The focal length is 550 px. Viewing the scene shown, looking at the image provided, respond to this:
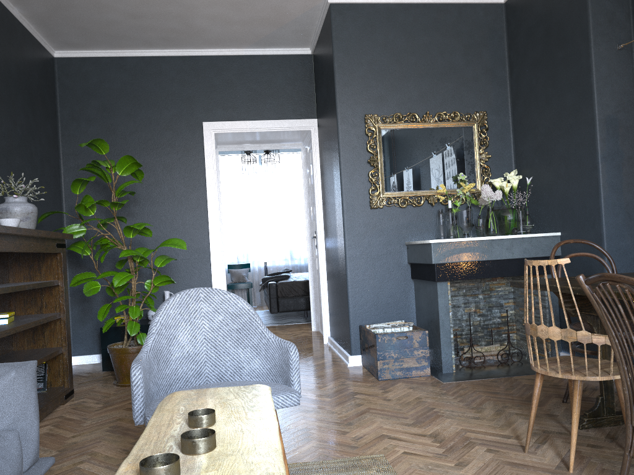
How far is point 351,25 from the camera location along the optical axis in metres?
4.48

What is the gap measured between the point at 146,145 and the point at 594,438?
4.49m

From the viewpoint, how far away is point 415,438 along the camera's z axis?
2666 millimetres

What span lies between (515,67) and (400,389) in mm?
2813

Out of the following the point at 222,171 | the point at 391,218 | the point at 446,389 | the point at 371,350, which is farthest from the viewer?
the point at 222,171

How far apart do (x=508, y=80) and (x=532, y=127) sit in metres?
0.58

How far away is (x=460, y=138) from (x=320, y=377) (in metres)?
2.26

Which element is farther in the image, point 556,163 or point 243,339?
point 556,163

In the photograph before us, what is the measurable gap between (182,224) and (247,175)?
4.71m

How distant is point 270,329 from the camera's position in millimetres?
6855

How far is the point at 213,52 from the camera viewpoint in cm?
545

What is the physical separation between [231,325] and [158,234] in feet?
10.6

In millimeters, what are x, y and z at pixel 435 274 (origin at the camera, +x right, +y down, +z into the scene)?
(849, 205, 3931)

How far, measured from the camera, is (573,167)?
3.84m

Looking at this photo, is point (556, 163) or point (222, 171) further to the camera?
point (222, 171)

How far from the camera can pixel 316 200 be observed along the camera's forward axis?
5.56 m

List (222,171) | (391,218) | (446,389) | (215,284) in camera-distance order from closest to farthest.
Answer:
(446,389), (391,218), (215,284), (222,171)

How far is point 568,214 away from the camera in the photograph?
155 inches

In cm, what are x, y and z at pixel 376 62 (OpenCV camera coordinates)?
(49, -151, 450)

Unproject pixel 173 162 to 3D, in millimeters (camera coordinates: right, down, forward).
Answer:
(-1407, -818, 5389)

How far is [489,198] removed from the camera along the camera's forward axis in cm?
426

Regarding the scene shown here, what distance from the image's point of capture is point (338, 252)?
476cm

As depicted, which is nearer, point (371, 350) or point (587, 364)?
point (587, 364)
